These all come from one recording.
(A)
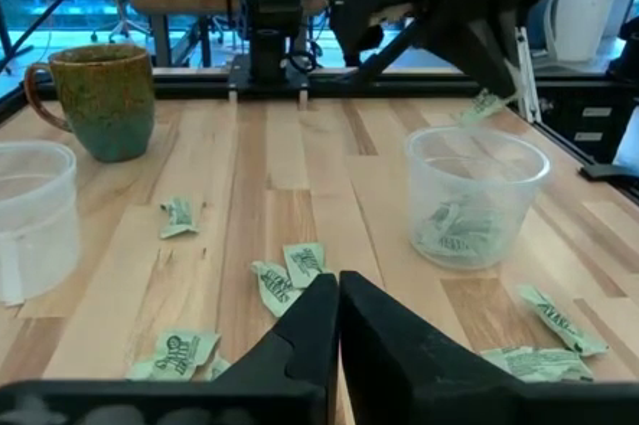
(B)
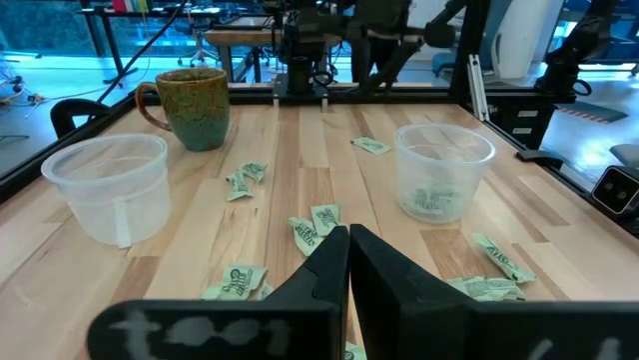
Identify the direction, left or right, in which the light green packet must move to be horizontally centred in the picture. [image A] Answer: Right
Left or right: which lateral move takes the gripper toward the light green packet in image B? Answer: Right
